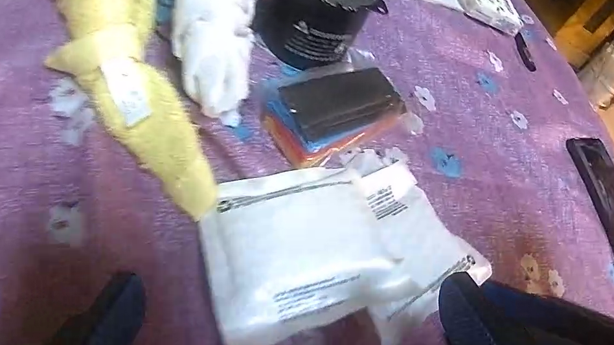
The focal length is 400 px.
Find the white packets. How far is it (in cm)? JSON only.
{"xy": [330, 266], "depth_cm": 14.8}
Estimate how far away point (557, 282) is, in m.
0.228
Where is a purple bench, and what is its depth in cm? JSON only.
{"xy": [39, 201], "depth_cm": 14.9}
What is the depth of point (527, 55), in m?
0.396
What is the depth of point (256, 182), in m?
0.176
